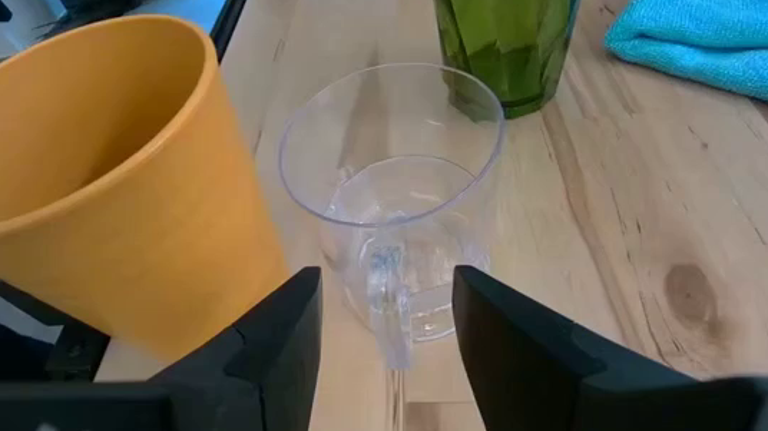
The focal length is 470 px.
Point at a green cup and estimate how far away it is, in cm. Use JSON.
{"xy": [505, 19], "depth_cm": 21.6}
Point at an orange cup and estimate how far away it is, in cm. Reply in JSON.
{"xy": [98, 192], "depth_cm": 9.6}
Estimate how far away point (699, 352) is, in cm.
16.6
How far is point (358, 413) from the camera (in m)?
0.178
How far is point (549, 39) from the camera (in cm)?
22.8
